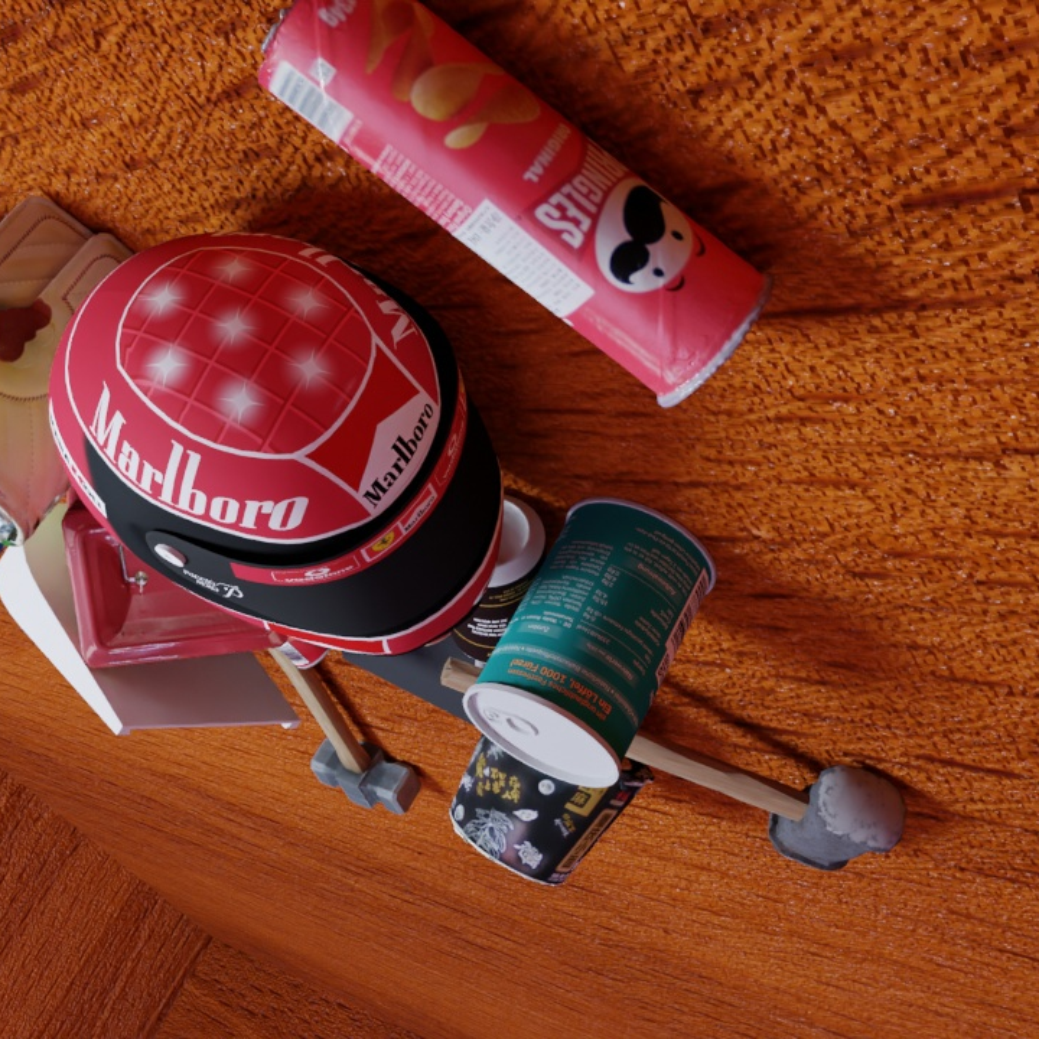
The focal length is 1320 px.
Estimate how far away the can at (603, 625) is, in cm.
80.1
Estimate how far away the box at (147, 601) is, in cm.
101.0
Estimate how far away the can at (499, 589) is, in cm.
89.2
